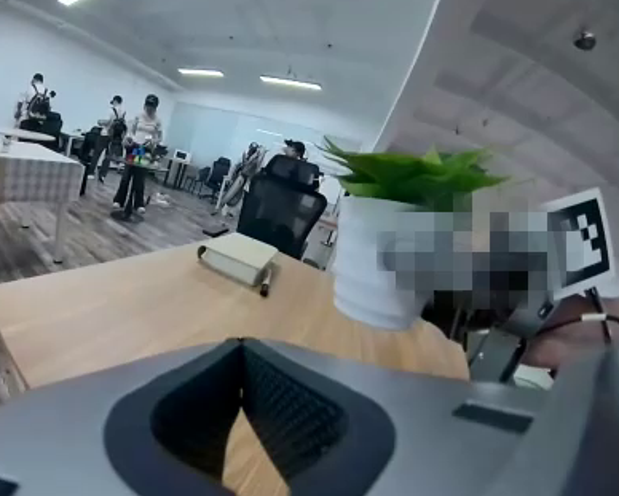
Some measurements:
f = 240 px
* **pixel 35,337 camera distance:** 15.2 centimeters
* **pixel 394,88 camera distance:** 447.7 centimeters
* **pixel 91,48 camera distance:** 245.7 centimeters
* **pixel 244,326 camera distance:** 39.5 centimeters
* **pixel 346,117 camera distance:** 497.1 centimeters
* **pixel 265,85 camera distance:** 475.7 centimeters
